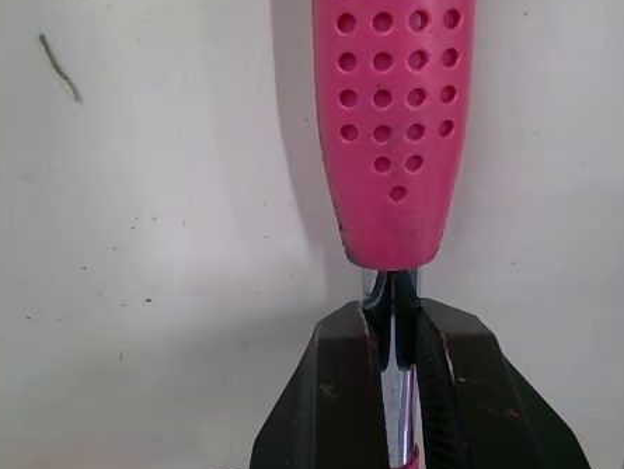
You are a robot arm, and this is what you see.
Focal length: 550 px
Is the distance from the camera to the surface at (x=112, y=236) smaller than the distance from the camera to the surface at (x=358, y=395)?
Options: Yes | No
No
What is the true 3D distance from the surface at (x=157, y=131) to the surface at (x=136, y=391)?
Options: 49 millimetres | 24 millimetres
49 millimetres
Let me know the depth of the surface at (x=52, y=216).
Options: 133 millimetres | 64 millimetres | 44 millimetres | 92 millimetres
92 millimetres
